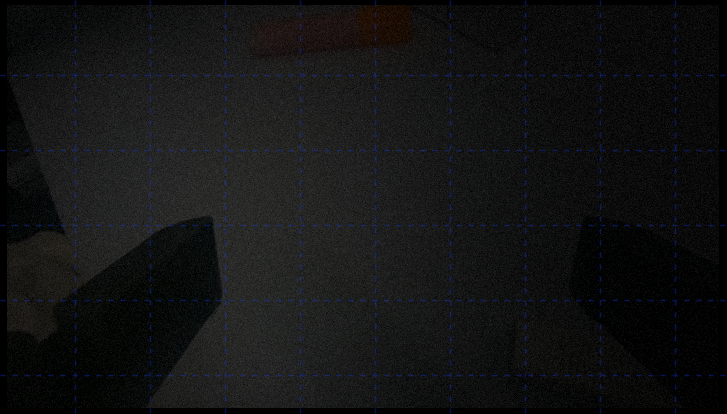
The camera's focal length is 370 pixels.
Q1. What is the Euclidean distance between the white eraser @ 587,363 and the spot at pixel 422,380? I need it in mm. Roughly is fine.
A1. 58 mm

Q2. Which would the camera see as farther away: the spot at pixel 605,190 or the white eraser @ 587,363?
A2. the spot at pixel 605,190

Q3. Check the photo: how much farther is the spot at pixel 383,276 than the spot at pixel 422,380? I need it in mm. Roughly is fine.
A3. 24 mm

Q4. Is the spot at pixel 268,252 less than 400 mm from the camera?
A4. yes

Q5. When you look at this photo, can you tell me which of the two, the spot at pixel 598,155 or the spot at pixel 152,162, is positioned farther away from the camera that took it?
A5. the spot at pixel 152,162

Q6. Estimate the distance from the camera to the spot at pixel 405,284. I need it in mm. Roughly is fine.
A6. 164 mm

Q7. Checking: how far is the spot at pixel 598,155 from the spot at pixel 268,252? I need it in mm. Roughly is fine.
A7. 173 mm

